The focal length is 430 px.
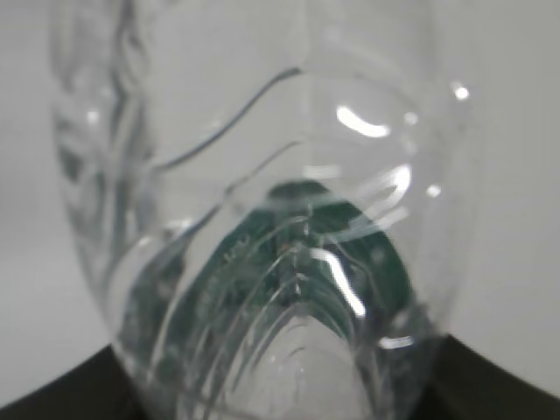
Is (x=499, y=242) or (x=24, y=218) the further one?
(x=499, y=242)

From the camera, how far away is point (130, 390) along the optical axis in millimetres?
66

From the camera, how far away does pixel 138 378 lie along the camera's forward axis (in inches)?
2.82

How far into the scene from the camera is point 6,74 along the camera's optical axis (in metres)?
0.20

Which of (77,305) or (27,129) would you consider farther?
(77,305)

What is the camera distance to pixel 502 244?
307 mm

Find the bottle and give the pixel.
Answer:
[272, 263]

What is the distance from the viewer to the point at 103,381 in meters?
0.07

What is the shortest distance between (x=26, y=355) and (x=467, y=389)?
0.26 meters

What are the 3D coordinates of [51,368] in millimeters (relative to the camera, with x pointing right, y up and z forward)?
(-141, -107, 265)

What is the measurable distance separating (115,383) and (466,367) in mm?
57

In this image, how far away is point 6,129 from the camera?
0.21 m

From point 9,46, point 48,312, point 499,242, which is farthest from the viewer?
point 499,242

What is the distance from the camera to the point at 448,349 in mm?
79

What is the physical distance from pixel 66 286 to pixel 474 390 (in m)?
0.26

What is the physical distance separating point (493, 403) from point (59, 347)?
0.28 m

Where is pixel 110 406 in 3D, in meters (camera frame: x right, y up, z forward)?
(-0.024, -0.030, 0.061)

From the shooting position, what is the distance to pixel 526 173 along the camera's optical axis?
0.31 m
